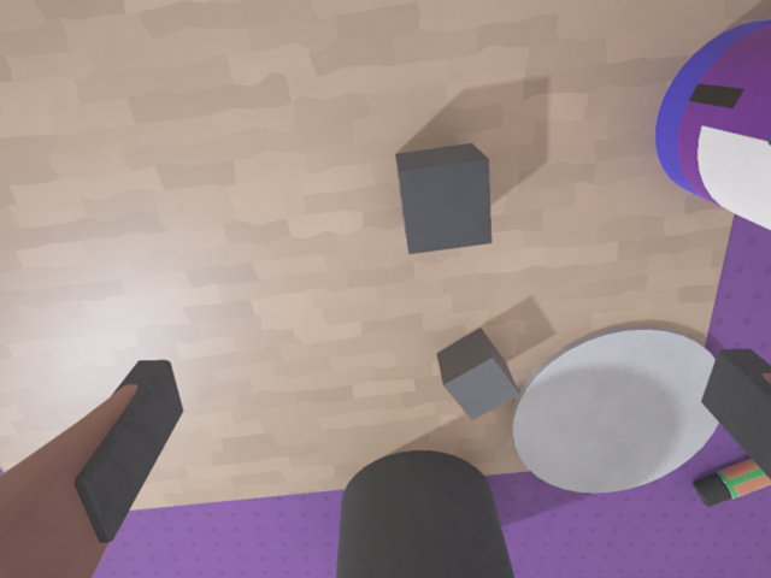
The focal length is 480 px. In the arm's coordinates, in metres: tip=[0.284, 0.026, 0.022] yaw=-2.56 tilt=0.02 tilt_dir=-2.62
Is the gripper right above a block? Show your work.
Block: pixel (445, 198)
Spot straight below the gripper: (412, 235)
Offset right in the image ~ 0.010 m
Offset up in the image ~ 0.012 m
Image right, in the arm's axes = (cos(yaw), sin(yaw)) = (cos(-2.56), sin(-2.56)) = (-0.836, -0.549)
Image up, in the arm's axes = (-sin(yaw), cos(yaw)) = (0.549, -0.836)
Move = offset right * image right + offset up * image up = 0.010 * (-0.836, -0.549) + 0.012 * (0.549, -0.836) = (-0.002, -0.016) m
Target = tip + move = (0.284, 0.026) + (-0.002, -0.016) = (0.282, 0.010) m
Distance to move = sqrt((-0.002)**2 + (-0.016)**2) = 0.016 m
Lined up (within 0.02 m)? 0.016 < 0.02, so yes
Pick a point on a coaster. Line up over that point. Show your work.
Coaster: pixel (614, 410)
Spot straight below the gripper: (412, 235)
Offset right in the image ~ 0.100 m
Offset up in the image ~ -0.101 m
Image right, in the arm's axes = (cos(yaw), sin(yaw)) = (cos(-2.56), sin(-2.56)) = (-0.836, -0.549)
Image up, in the arm's axes = (-sin(yaw), cos(yaw)) = (0.549, -0.836)
Move = offset right * image right + offset up * image up = 0.100 * (-0.836, -0.549) + (-0.101) * (0.549, -0.836) = (-0.139, 0.030) m
Target = tip + move = (0.284, 0.026) + (-0.139, 0.030) = (0.145, 0.056) m
Distance to move = sqrt((-0.139)**2 + 0.030**2) = 0.142 m
Lined up before moving (within 0.02 m)? 0.142 >= 0.02, so no
